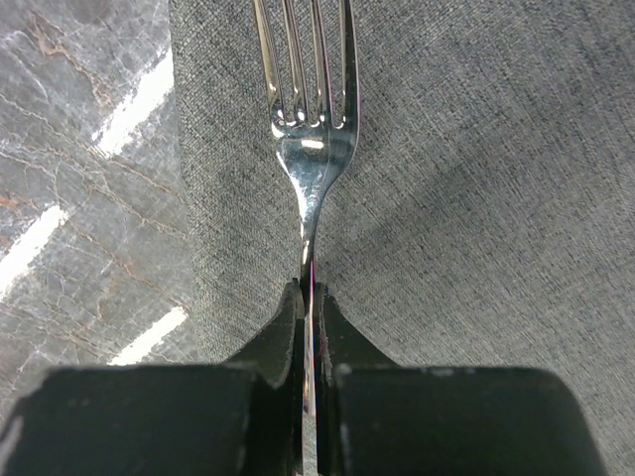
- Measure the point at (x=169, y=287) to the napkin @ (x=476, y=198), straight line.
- 0.13 metres
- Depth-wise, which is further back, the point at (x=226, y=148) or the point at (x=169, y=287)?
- the point at (x=169, y=287)
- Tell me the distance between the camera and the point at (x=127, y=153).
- 0.15 metres
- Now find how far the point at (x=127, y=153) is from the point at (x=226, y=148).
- 0.04 metres
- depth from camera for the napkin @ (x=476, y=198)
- 0.14 metres
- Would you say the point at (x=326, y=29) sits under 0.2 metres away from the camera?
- yes
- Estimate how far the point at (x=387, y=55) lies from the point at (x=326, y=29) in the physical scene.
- 0.02 metres
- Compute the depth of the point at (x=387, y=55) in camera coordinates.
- 0.12 metres
